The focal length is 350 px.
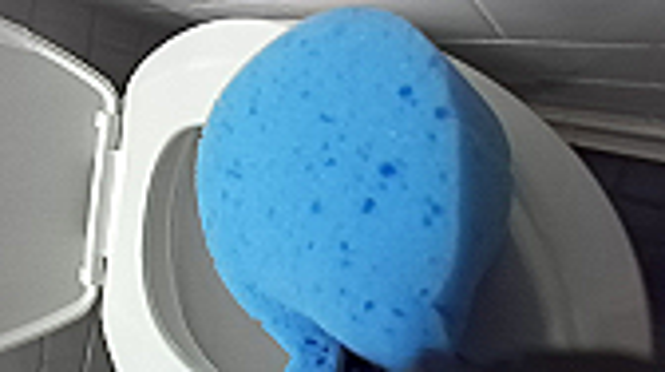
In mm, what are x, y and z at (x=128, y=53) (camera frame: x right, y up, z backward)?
(-364, 254, -644)

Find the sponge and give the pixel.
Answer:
(346, 187)

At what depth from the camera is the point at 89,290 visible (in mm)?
415

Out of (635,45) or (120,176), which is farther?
(120,176)

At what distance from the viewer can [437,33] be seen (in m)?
0.253

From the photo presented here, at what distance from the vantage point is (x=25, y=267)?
15.04 inches

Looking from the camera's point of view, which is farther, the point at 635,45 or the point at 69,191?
the point at 69,191

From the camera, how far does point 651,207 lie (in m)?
0.413

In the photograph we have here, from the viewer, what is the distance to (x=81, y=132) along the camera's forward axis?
39.4 centimetres

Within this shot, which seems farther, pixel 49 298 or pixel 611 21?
pixel 49 298

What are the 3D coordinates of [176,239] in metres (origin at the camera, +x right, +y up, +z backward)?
(-0.173, -0.059, -0.407)

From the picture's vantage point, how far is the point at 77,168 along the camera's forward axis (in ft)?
1.305

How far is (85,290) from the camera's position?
41.4 cm

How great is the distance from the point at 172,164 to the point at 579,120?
1.510ft

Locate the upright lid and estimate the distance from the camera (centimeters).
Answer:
(45, 187), 38.8 centimeters

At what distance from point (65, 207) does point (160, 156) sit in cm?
14.5

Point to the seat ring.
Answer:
(148, 140)

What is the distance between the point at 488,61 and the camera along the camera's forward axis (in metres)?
0.281

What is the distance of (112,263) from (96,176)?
10.2 cm

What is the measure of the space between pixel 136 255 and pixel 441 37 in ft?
1.200
